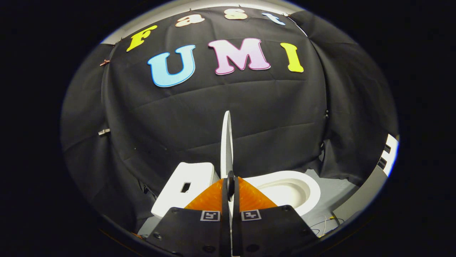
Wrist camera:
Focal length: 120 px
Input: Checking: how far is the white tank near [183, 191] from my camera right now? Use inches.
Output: I'd say 13 inches.
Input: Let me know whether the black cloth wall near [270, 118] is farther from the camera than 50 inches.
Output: No
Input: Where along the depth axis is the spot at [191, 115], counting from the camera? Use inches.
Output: Somewhere near 26 inches.
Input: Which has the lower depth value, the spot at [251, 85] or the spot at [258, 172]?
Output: The spot at [251, 85] is nearer.
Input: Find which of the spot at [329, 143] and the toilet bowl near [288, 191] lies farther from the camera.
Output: The spot at [329, 143] is more distant.
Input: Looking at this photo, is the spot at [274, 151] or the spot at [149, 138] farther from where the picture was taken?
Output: I'd go with the spot at [274, 151].
